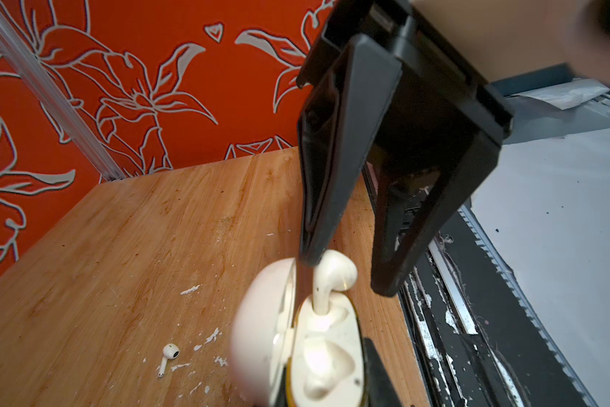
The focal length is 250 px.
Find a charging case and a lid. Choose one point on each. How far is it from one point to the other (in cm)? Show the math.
Charging case: at (313, 342), depth ≈ 7.3 cm
Lid: at (261, 333), depth ≈ 6.7 cm
Difference in the image plane ≈ 1.5 cm
Depth difference = 7.3 - 6.7 = 0.6 cm
Total distance = √(difference in the image plane² + depth difference²) = √(1.5² + 0.6²) = 1.6 cm
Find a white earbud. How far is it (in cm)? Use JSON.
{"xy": [171, 350], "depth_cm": 29.8}
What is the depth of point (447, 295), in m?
0.297
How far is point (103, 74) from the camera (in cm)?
60.2
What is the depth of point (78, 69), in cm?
59.2
